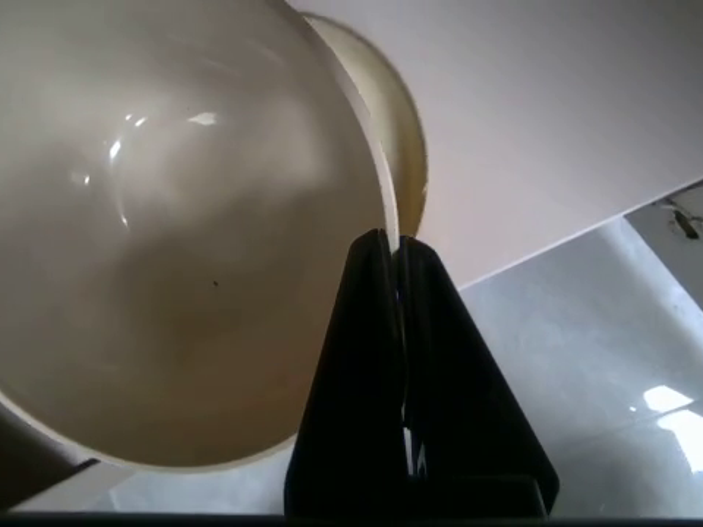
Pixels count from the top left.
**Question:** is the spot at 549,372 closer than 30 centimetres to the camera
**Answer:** no

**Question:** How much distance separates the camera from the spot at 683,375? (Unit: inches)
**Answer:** about 21.8 inches

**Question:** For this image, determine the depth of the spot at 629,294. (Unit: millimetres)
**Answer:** about 560 millimetres

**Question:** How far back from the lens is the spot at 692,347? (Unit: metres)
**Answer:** about 0.548 metres

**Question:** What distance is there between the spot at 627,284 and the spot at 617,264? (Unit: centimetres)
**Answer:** about 2.7 centimetres

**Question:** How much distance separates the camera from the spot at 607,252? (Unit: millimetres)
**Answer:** about 561 millimetres

